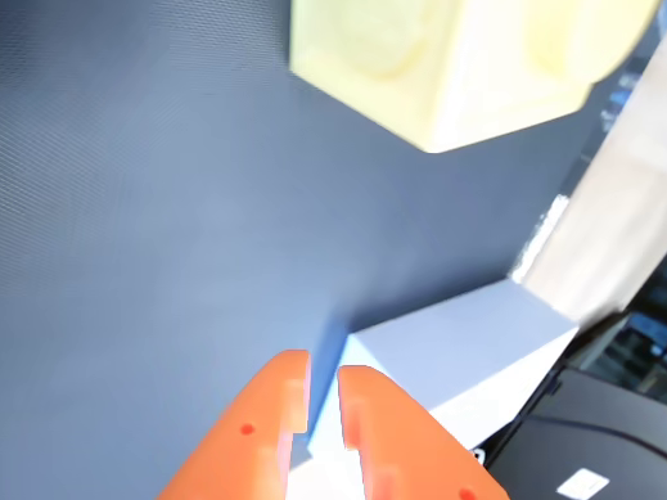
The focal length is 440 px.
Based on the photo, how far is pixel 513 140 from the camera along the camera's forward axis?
26.0cm

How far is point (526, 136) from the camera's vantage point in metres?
0.27

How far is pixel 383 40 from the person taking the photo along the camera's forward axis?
116 mm

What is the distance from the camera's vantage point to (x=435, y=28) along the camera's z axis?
0.344 feet
